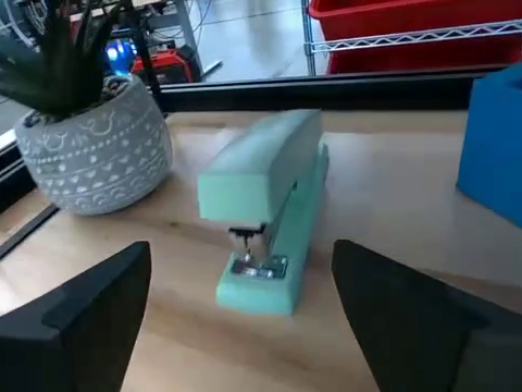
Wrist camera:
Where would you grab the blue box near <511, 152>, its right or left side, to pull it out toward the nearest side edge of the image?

right

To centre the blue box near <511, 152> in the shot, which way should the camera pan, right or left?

right

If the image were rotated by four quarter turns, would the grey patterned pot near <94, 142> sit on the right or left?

left

